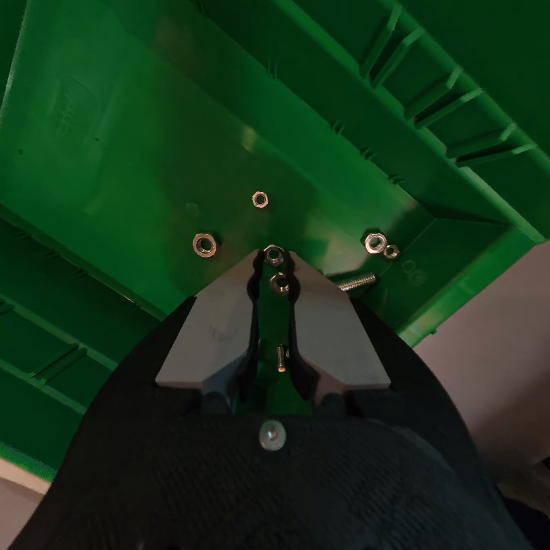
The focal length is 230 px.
Less than 400 mm from the camera: is that where the bolt @ column 355, row 281 is? -> Yes
Need depth of the small screw @ column 280, row 361 from the camera. Measure in mm. Digits only. -> 182
If I'm looking through this camera, how far away is the small steel nut @ column 274, row 257? Measure in mm. Digits only. -> 159
What's the distance to the spot at pixel column 425, row 22 from the camera position? Measure in mm. Digits only. -> 61
If I'm looking through this camera, how far away is the green bin @ column 134, row 134? Measure in mm. Digits only. -> 145
Is the camera more than 90 mm away from the spot at pixel column 89, row 91? -> Yes
Which one is more in the foreground, the spot at pixel column 294, row 292 or the spot at pixel column 230, row 261? -> spot at pixel column 294, row 292
The spot at pixel column 428, row 391 is less than 30 mm from camera, true? -> No
